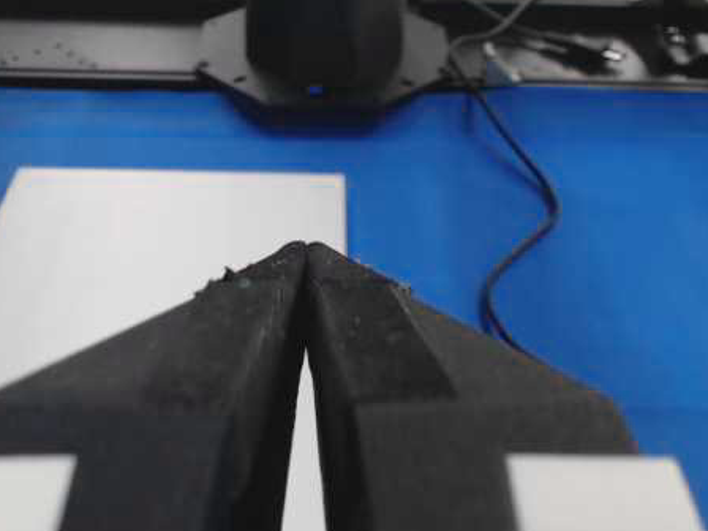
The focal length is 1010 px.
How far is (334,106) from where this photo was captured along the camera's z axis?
2.281 ft

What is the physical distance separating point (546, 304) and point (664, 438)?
4.09 inches

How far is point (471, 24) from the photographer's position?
844 millimetres

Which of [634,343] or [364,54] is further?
[364,54]

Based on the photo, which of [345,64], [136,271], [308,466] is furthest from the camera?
[345,64]

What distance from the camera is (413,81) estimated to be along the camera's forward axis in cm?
72.7

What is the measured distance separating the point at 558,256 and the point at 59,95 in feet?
1.24

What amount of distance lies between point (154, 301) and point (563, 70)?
1.325 ft

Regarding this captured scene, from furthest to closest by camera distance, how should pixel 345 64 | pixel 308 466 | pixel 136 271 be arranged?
pixel 345 64 > pixel 136 271 > pixel 308 466

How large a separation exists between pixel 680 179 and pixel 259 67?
0.990 ft

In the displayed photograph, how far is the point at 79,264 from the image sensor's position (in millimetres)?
554

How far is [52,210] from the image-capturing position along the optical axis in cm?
59.8

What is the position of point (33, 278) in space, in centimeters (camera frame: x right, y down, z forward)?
(-17.5, 0.8, 54.3)

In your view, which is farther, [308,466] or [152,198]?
[152,198]

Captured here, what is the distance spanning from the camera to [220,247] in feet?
1.88

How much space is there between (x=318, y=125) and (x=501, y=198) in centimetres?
14.5

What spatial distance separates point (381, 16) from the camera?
0.70 metres

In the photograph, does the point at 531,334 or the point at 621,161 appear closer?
the point at 531,334

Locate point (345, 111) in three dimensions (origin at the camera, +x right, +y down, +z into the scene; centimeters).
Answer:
(-0.6, -10.8, 70.5)

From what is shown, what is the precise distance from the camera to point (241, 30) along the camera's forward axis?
0.79m

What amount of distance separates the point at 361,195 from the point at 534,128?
15.7 centimetres

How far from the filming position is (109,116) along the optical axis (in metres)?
0.70

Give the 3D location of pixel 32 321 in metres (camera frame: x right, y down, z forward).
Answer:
(-0.166, 0.029, 0.513)
